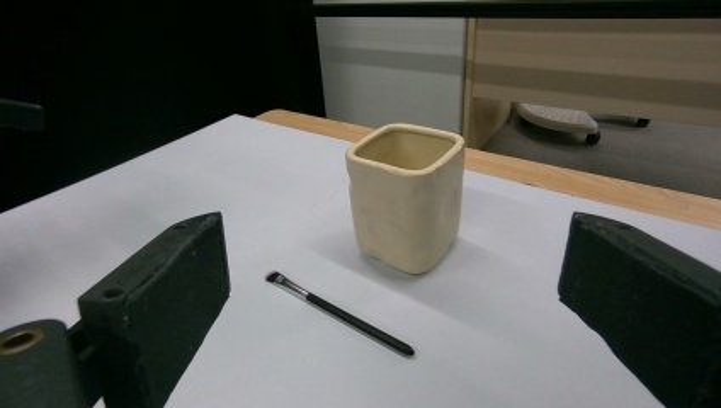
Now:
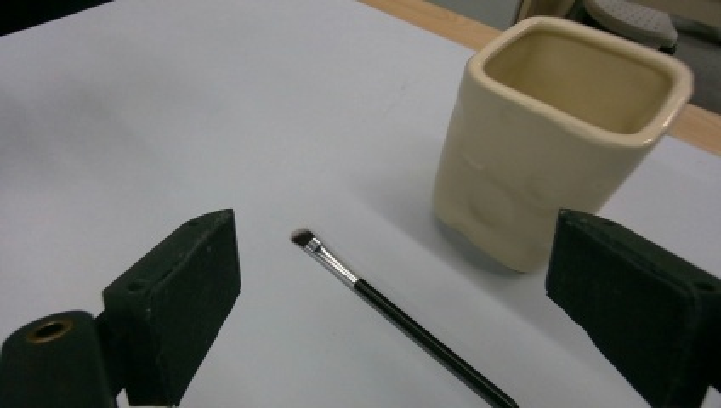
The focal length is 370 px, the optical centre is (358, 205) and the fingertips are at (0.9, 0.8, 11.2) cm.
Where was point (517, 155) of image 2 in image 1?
[379, 193]
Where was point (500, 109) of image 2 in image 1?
[363, 171]
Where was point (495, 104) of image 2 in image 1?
[360, 169]
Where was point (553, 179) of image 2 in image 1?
[397, 202]
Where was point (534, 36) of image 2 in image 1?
[393, 134]
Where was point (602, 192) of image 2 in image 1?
[425, 203]
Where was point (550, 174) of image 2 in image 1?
[395, 199]
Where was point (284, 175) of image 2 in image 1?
[260, 243]
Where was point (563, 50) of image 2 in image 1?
[410, 139]
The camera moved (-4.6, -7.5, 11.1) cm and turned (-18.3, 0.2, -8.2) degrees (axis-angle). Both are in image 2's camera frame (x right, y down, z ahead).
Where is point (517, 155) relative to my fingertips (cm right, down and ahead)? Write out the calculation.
Match in image 1: (379, 193)
Lens distortion: small
Without the rotation = (379, 193) rotated by (18.3, -0.2, 8.2) degrees = (389, 73)
Parallax in x = 389 - 517 = -128 px
Pixels from centre = 389 - 358 = 31 px
Depth = (focal length × move right - pixels from centre × move ahead) / parallax = (370 × (-4.6) - 31 × 11.1) / (-128) = (-1702 - 344.1) / (-128) = -2046.1 / (-128) = 16.0 cm
Right of the camera = (x - centre x) × depth / focal length = (517 - 358) × 16.0 / 370 = 6.9 cm
Down from the camera = (y - centre y) × depth / focal length = (155 - 205) × 16.0 / 370 = -2.2 cm
Offset = (right, down, depth) - fingertips = (6.9, -2.2, 16.0) - (0.9, 0.8, 11.2) = (6.0, -3.0, 4.8) cm
Between the fingers? no
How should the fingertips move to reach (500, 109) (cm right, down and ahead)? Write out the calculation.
Match in image 1: (363, 171)
Lens distortion: small
Without the rotation = (363, 171) rotated by (18.3, -0.2, 8.2) degrees = (376, 45)
Parallax in x = 376 - 500 = -124 px
Pixels from centre = 376 - 358 = 18 px
Depth = (focal length × move right - pixels from centre × move ahead) / parallax = (370 × (-4.6) - 18 × 11.1) / (-124) = (-1702 - 199.8) / (-124) = -1901.8 / (-124) = 15.3 cm
Right of the camera = (x - centre x) × depth / focal length = (500 - 358) × 15.3 / 370 = 5.9 cm
Down from the camera = (y - centre y) × depth / focal length = (109 - 205) × 15.3 / 370 = -4.0 cm
Offset = (right, down, depth) - fingertips = (5.9, -4.0, 15.3) - (0.9, 0.8, 11.2) = (5.0, -4.8, 4.1) cm
Between the fingers? no
